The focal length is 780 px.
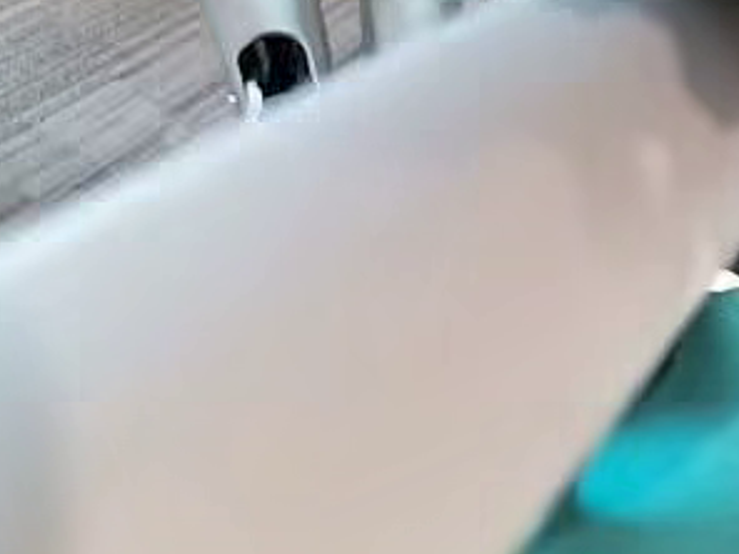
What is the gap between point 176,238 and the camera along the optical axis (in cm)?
4.9

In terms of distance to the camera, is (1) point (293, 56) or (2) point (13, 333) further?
(1) point (293, 56)

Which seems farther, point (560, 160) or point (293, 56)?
point (293, 56)

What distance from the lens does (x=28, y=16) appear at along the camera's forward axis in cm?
89.1

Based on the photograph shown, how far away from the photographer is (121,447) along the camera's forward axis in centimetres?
4.3

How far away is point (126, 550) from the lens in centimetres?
4.2

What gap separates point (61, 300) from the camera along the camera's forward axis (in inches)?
1.78

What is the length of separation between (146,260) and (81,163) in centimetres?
80.0

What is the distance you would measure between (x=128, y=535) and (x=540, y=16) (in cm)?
4.8

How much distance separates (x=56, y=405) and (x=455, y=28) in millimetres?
41

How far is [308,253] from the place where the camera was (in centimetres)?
4.9

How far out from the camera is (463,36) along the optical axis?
63 millimetres

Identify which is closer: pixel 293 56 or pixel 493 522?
pixel 493 522

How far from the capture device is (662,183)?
6.1cm

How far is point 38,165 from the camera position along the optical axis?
2.579 feet

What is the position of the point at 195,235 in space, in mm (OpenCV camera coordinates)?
(-10, -3, 49)

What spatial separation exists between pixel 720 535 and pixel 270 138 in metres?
0.074

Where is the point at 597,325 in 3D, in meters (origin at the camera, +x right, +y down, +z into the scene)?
(0.018, 0.004, 0.058)

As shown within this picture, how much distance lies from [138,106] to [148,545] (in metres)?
0.860

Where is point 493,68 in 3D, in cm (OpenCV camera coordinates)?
(1.0, -1.6, 6.0)

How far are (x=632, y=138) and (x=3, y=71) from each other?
2.929 feet
